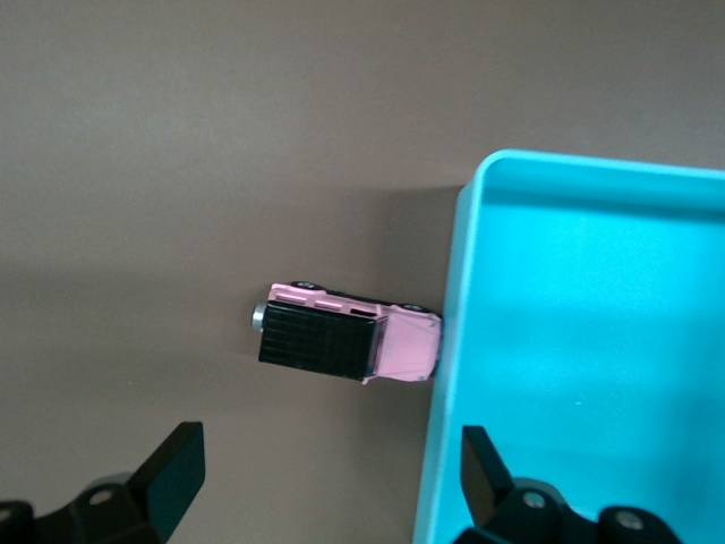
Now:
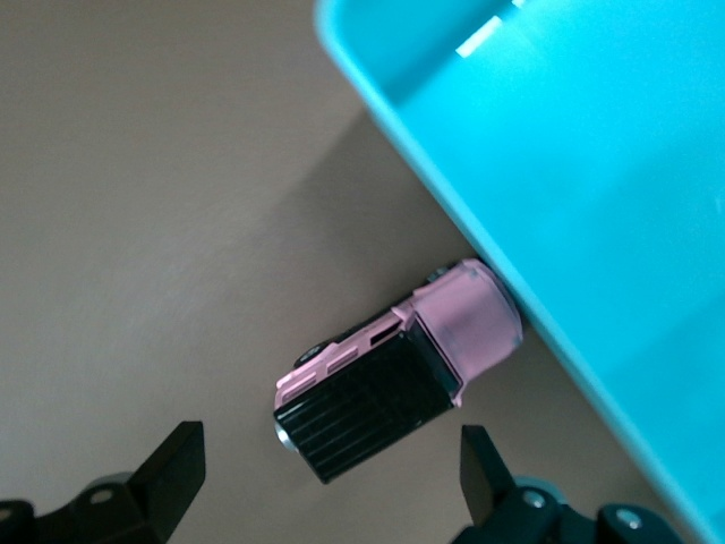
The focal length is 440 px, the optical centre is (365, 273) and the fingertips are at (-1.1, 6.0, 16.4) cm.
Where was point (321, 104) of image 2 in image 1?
[445, 162]
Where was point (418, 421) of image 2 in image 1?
[339, 372]
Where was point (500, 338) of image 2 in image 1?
[414, 369]
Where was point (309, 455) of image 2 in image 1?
[266, 339]
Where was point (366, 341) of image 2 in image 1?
[348, 308]
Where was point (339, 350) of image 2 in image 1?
[327, 298]
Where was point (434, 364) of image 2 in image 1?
[371, 351]
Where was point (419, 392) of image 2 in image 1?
[353, 358]
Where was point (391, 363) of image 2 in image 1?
[354, 331]
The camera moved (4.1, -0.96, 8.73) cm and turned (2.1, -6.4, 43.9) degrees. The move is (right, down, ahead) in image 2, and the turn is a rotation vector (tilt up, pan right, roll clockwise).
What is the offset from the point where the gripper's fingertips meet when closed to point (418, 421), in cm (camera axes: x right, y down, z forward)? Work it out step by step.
In image 1: (339, 372)
Lens distortion: small
Without the rotation = (339, 372) rotated by (-2.1, 6.4, -43.9) degrees = (467, 361)
Disparity in y = 361 - 421 = -60 px
Pixels from centre = 361 - 273 = 88 px
Depth = (focal length * move down - pixels from centre * move ahead) / disparity = (440 * (-0.96) - 88 * 8.73) / (-60) = (-422.4 - 768.24) / (-60) = -1190.64 / (-60) = 19.8 cm
Right of the camera = (x - centre x) * depth / focal length = (418 - 365) * 19.8 / 440 = 2.4 cm
Down from the camera = (y - centre y) * depth / focal length = (421 - 273) * 19.8 / 440 = 6.7 cm
Offset = (right, down, depth) - fingertips = (2.4, 6.7, 19.8) - (-1.1, 6.0, 16.4) = (3.5, 0.7, 3.4) cm
Between the fingers? no
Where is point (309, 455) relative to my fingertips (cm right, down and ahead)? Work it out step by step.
In image 1: (266, 339)
Lens distortion: small
Without the rotation = (266, 339) rotated by (-2.1, 6.4, -43.9) degrees = (390, 386)
Disparity in x = 390 - 309 = 81 px
Pixels from centre = 390 - 365 = 25 px
Depth = (focal length * move right - pixels from centre * move ahead) / disparity = (440 * 4.1 - 25 * 8.73) / 81 = (1804 - 218.25) / 81 = 1585.75 / 81 = 19.6 cm
Right of the camera = (x - centre x) * depth / focal length = (309 - 365) * 19.6 / 440 = -2.5 cm
Down from the camera = (y - centre y) * depth / focal length = (455 - 273) * 19.6 / 440 = 8.1 cm
Offset = (right, down, depth) - fingertips = (-2.5, 8.1, 19.6) - (-1.1, 6.0, 16.4) = (-1.4, 2.1, 3.2) cm
Between the fingers? no
